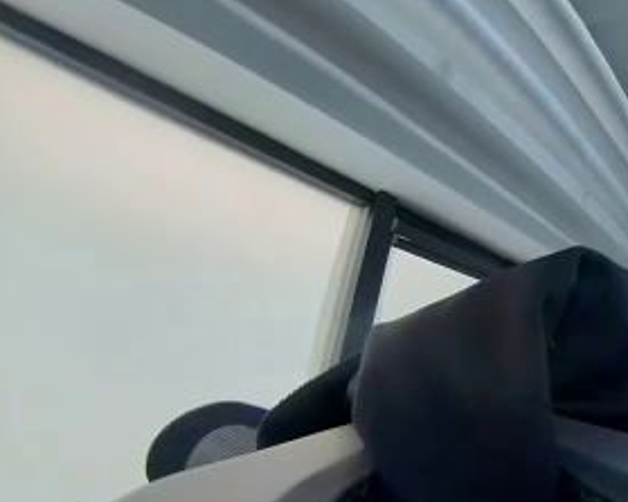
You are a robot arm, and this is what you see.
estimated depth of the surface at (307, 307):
117.7 cm
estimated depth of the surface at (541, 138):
89.2 cm
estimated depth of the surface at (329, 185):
120.2 cm
